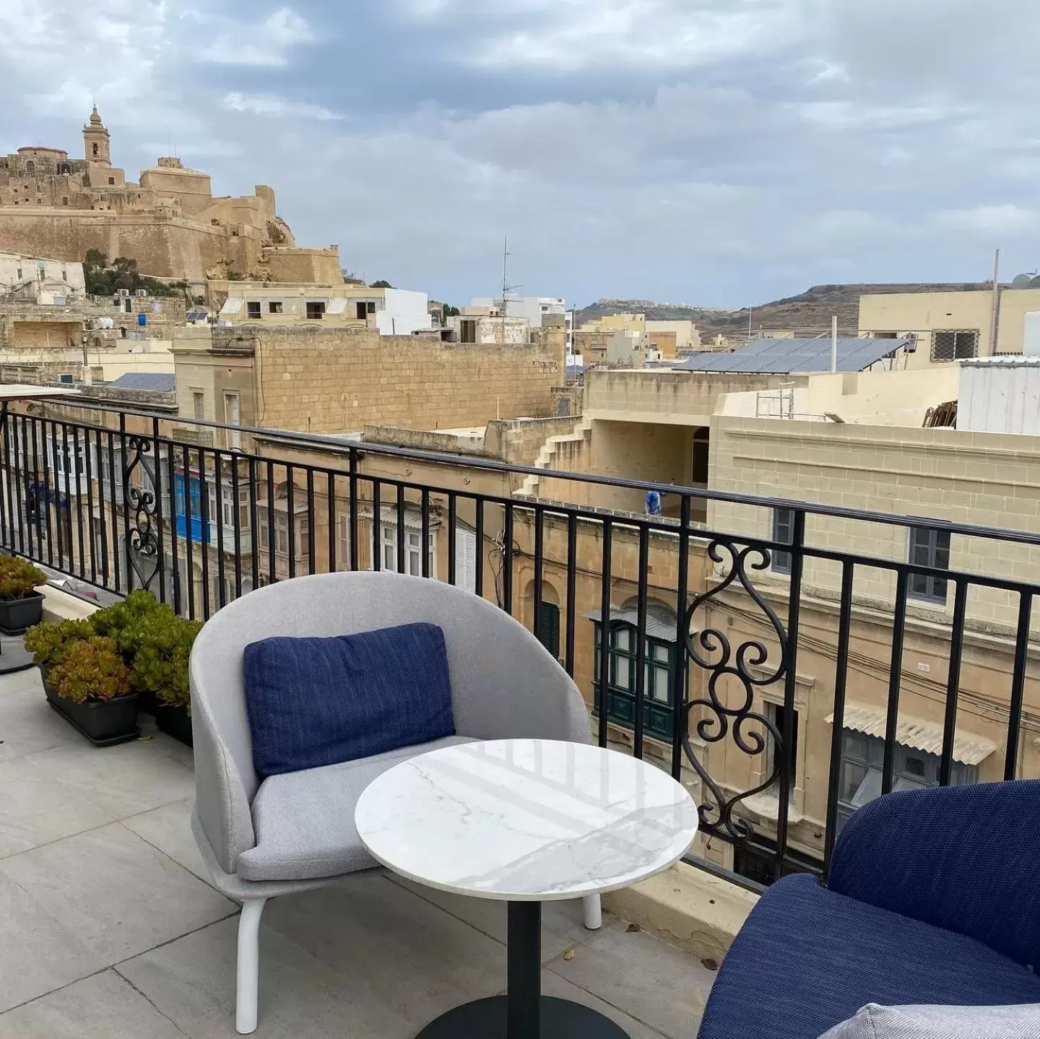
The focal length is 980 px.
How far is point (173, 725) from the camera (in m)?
3.506
